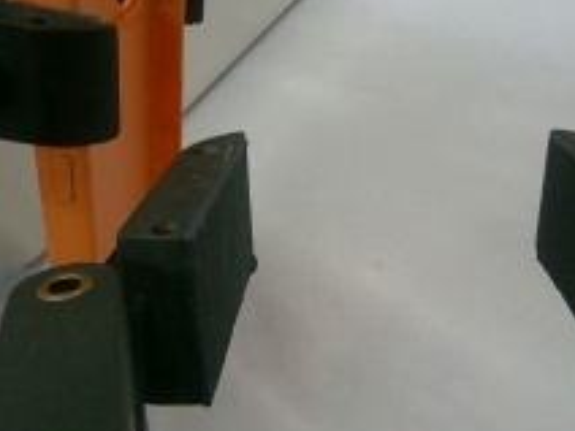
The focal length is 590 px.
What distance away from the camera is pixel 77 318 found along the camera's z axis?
7.0 centimetres

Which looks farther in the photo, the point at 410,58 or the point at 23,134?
the point at 410,58

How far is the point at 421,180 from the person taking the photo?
258 millimetres

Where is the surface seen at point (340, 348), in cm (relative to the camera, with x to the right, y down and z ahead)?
(2.1, 5.1, 22.8)

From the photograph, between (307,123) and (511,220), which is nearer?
(511,220)

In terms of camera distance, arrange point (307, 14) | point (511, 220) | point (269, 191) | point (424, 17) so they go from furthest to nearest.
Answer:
point (307, 14) → point (424, 17) → point (269, 191) → point (511, 220)

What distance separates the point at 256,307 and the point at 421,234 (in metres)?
0.077

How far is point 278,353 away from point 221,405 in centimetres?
2.9

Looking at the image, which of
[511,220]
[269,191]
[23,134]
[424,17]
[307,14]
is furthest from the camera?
[307,14]

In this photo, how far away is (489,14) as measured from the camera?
11.88 inches

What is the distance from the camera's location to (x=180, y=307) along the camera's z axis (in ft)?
0.256

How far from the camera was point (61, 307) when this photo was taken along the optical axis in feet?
0.238

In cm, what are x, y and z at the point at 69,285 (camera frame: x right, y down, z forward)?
(-2.7, 0.9, 7.8)

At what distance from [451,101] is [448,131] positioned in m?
0.020

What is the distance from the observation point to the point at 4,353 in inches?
2.59

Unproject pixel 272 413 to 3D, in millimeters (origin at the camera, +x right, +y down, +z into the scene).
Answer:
(-5, 74, 226)

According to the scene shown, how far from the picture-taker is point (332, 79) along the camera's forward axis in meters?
0.327

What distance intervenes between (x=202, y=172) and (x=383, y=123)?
206 millimetres

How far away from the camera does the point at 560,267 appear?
10.1 cm

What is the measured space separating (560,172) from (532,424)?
0.381 feet

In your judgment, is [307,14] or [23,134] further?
[307,14]

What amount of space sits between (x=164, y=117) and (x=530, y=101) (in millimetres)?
165

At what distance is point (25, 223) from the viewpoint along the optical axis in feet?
1.061
